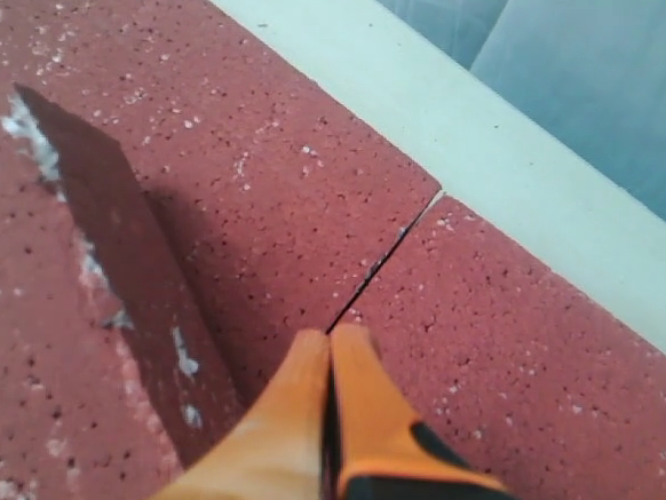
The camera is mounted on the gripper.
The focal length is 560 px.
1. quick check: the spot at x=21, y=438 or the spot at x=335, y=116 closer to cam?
the spot at x=21, y=438
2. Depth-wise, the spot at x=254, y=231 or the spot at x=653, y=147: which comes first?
the spot at x=254, y=231
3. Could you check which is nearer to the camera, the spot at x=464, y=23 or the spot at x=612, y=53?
the spot at x=612, y=53
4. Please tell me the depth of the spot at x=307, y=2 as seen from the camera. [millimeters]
268 mm
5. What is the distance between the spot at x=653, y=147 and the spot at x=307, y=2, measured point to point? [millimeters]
179 mm
